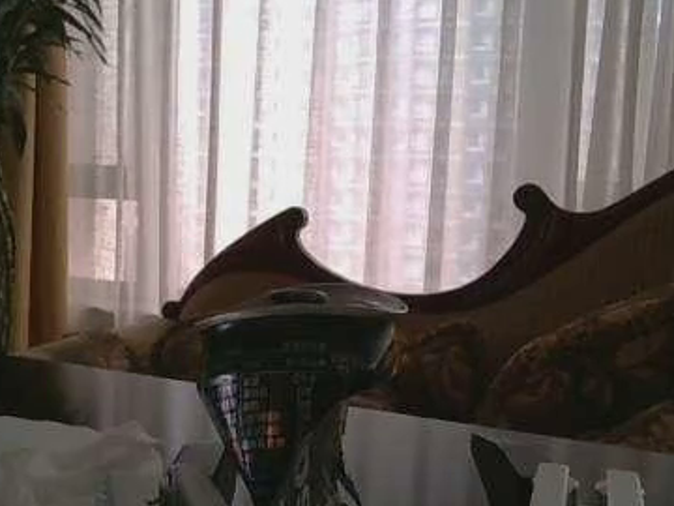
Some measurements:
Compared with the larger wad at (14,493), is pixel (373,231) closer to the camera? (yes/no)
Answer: no
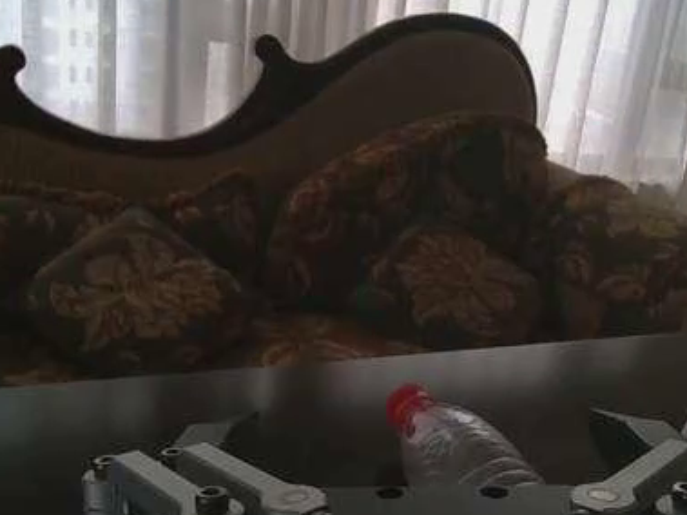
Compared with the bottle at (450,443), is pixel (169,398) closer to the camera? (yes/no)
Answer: no
